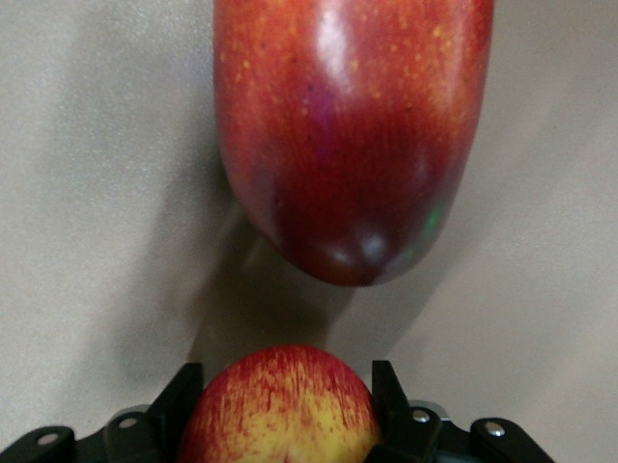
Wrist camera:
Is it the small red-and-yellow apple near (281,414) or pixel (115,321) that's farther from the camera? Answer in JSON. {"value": "pixel (115,321)"}
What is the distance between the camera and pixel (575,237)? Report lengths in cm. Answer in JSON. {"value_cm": 16.6}
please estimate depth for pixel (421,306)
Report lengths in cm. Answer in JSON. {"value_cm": 16.2}
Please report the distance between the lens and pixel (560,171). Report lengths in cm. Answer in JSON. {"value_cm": 15.3}
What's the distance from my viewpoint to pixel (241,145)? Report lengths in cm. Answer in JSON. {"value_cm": 8.3}
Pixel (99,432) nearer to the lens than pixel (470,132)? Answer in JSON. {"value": false}
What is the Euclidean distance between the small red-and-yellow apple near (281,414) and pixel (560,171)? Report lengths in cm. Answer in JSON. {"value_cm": 14.3}
